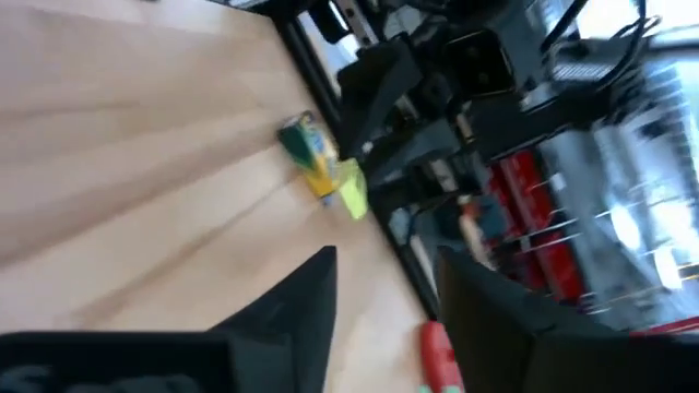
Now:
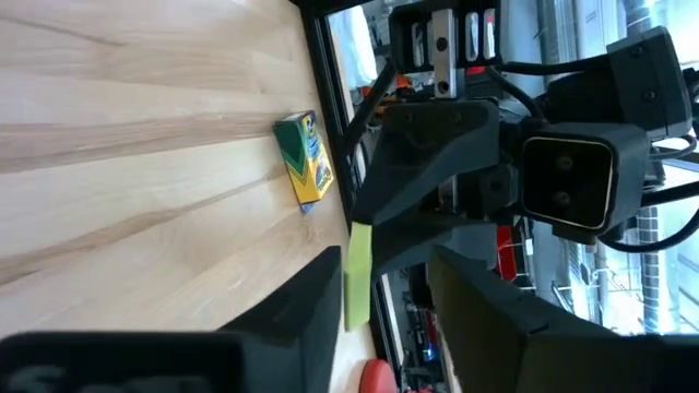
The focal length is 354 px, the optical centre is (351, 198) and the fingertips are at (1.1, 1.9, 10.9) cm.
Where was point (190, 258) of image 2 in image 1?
[240, 267]
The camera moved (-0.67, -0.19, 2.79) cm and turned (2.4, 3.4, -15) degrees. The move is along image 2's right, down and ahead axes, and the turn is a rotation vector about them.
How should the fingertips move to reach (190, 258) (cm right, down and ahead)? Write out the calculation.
Match in image 1: (240, 267)
Lens distortion: small
Without the rotation = (240, 267) rotated by (-2.4, -3.4, 15) degrees = (199, 249)
Parallax in x = 199 - 190 = 9 px, too small to triangulate
Depth by eye ~ 25.8 cm
Right of the camera = (x - centre x) * depth / focal length = (190 - 351) * 25.8 / 354 = -11.7 cm
Down from the camera = (y - centre y) * depth / focal length = (258 - 198) * 25.8 / 354 = 4.4 cm
From the fingertips = (right, down, depth) - fingertips = (-11.7, 4.4, 25.8) - (1.1, 1.9, 10.9) = (-12.8, 2.5, 14.9) cm
If I closed now, would that point be between the fingertips? no
